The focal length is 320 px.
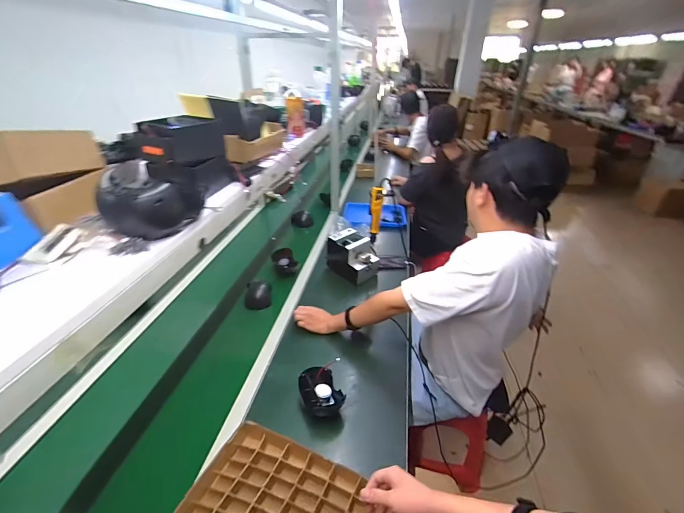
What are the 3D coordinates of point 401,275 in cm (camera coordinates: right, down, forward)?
(26.1, 8.2, 141.4)

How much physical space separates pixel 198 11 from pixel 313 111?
651mm

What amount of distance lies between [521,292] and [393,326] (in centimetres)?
41.3

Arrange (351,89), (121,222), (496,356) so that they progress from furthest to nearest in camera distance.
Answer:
(351,89) > (496,356) > (121,222)

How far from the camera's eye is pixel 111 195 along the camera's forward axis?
483 mm

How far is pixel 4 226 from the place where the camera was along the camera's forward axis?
483mm

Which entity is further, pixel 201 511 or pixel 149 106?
pixel 149 106

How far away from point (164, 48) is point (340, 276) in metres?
1.225

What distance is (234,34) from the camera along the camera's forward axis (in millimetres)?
1490

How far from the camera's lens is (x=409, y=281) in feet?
2.813

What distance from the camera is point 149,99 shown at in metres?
1.443

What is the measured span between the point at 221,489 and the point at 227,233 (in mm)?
1173

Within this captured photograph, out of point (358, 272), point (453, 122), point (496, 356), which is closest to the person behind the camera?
point (496, 356)

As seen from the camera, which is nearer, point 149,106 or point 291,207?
point 149,106

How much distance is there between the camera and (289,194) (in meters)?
2.327

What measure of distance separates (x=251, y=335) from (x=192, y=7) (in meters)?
1.363

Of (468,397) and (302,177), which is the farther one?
(302,177)

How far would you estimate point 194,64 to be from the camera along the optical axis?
1.481m

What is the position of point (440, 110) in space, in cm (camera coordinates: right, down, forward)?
(54.4, -80.7, 178.6)

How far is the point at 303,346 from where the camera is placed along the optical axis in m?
1.037

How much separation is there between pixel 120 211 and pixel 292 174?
1.912 m

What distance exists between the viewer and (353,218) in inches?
71.45

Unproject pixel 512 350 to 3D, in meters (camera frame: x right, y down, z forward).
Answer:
(0.639, 0.352, 1.210)
